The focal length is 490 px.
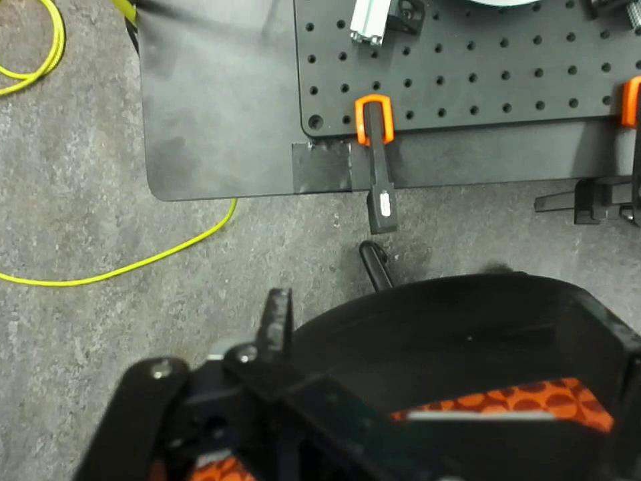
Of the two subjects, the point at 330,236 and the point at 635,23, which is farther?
the point at 330,236

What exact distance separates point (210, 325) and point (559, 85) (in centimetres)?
97.3

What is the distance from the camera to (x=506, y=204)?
108.0 centimetres

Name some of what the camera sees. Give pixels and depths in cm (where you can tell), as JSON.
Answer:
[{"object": "yellow cable", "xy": [46, 282]}, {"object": "black robot table", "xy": [212, 113], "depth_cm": 41.7}]

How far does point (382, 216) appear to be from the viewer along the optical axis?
36.4 cm

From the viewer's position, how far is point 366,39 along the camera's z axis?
14.99 inches

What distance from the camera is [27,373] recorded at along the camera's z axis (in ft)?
4.085

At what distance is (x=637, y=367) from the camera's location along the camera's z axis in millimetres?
106

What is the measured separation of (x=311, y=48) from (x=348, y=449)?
36.6 centimetres

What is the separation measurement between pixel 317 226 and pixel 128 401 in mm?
1037

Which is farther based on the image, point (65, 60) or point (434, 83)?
point (65, 60)

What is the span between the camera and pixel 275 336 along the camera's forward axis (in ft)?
0.413

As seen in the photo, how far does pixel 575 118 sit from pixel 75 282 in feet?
3.854

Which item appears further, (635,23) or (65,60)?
(65,60)

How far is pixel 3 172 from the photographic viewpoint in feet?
3.984

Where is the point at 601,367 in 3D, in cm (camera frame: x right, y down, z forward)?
(7.6, 3.4, 13.1)

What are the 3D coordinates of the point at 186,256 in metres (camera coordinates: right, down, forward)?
(-0.320, 0.039, 1.177)

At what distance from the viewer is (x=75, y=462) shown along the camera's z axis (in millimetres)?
1241
